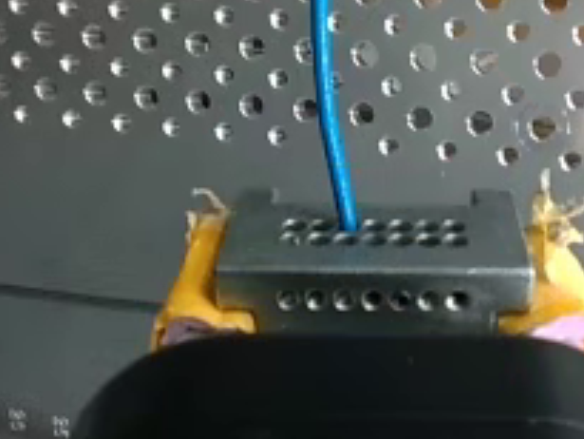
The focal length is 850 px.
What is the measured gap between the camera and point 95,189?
327mm

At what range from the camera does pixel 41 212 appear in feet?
1.105

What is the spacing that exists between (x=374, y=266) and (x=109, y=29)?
22.2 centimetres

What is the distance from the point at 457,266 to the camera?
4.43 inches

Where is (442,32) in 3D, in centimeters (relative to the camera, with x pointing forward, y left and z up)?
(27.1, -4.9, 6.0)

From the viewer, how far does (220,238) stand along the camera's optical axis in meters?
0.127

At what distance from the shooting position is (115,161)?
0.321 metres

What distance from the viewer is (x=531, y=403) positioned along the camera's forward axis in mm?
77

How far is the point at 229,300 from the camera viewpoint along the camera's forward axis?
11.8 centimetres

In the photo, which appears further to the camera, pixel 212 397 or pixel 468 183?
pixel 468 183

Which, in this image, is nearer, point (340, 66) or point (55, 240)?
point (340, 66)

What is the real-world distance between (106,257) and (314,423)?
265mm

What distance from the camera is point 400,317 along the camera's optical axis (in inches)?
4.53

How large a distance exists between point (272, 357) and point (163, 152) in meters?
0.236

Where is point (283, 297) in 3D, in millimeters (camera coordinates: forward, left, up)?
(118, 1, -11)

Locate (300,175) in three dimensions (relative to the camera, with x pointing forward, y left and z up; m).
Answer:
(0.298, -0.003, 0.015)

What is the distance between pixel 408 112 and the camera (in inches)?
11.06

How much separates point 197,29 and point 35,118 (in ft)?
0.244

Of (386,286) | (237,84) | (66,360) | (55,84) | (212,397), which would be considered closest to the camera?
(212,397)

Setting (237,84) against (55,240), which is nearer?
(237,84)

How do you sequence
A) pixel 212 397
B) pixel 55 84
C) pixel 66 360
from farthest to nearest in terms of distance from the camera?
pixel 66 360 → pixel 55 84 → pixel 212 397

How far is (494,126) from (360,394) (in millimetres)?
207

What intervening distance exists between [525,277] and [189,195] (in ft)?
0.706
